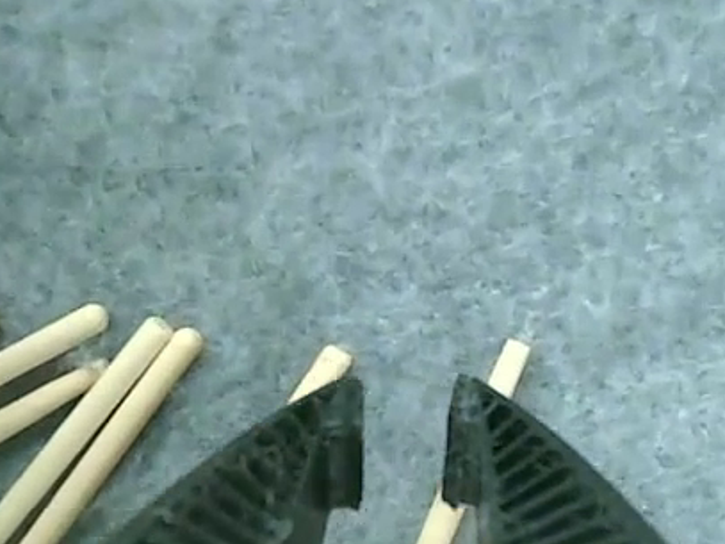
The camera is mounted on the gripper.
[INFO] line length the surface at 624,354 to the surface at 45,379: 106 mm.
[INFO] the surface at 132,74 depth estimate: 149 mm.
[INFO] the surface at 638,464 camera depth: 139 mm.
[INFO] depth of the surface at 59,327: 151 mm.
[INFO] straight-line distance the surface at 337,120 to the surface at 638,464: 81 mm.
